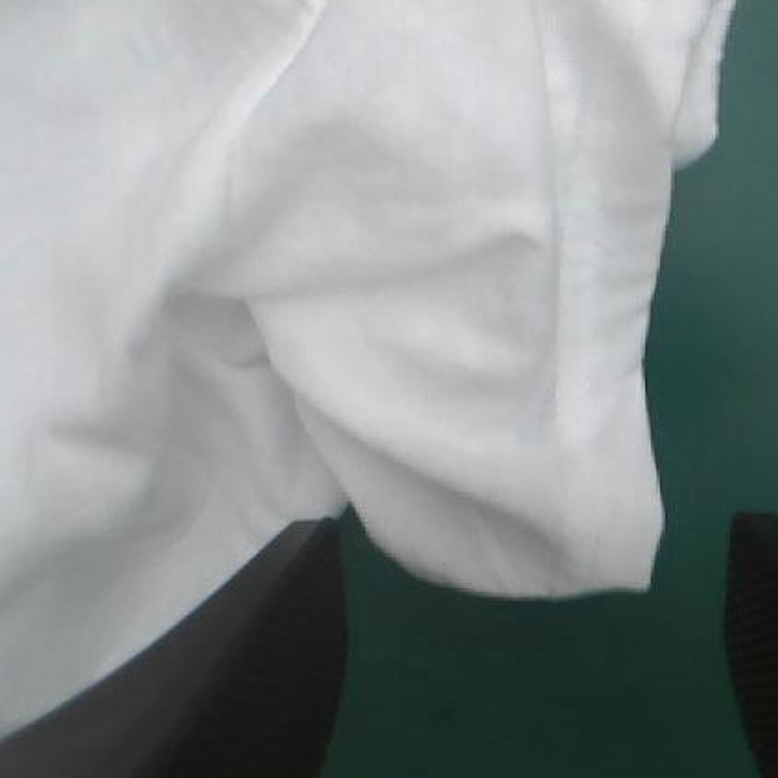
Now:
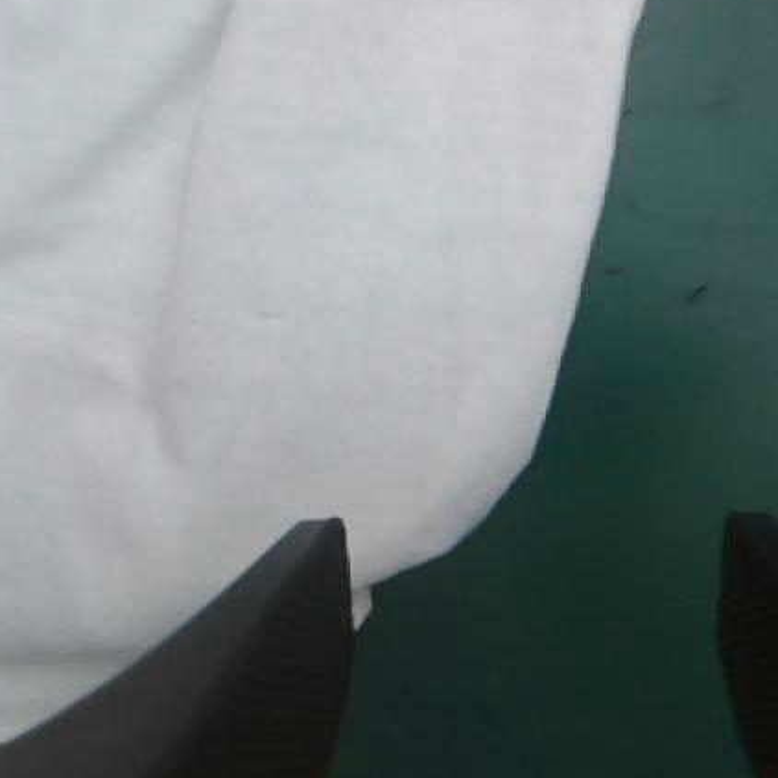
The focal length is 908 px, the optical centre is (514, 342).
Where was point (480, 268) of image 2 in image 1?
hidden
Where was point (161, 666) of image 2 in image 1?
on the gripper
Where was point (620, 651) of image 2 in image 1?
out of view
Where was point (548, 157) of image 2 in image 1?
hidden
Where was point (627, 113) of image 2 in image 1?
hidden
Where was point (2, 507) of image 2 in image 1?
out of view
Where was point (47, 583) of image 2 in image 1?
out of view
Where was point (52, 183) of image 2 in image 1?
out of view
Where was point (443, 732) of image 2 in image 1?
out of view
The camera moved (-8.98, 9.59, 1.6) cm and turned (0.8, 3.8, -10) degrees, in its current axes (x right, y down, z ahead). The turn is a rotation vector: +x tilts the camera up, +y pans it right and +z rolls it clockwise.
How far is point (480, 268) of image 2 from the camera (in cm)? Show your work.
In image 1: hidden, so can't triangulate
Depth ≈ 19.4 cm
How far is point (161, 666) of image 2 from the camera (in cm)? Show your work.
In image 1: it moves with the camera, so can't triangulate
Depth ≈ 8.4 cm
